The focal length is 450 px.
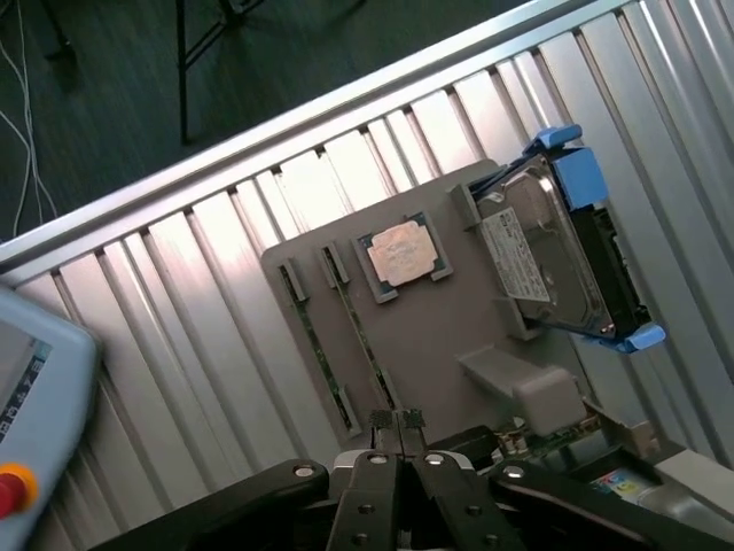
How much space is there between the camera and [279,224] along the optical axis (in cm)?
36.8

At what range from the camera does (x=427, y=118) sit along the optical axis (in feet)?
1.22

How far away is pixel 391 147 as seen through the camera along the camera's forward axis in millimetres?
372

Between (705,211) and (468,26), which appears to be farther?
(468,26)

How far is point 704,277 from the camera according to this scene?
0.38 meters

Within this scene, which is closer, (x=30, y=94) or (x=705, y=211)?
(x=705, y=211)

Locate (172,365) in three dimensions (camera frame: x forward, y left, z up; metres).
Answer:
(0.366, 0.157, -0.069)

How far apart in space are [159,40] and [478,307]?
123.7 centimetres

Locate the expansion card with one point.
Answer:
[563, 435]

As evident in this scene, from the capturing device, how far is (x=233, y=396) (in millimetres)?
366

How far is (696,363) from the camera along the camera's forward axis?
37.7 centimetres

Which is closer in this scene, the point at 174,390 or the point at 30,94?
the point at 174,390

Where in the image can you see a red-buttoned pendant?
(29, 424)

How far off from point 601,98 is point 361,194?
0.716 ft

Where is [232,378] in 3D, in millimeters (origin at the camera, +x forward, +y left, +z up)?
(366, 108, -79)

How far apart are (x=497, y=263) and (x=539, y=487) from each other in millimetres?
259

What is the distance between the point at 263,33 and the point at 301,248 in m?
1.06

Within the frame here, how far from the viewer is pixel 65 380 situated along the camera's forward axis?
1.085 feet

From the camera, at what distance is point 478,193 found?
32.8 cm
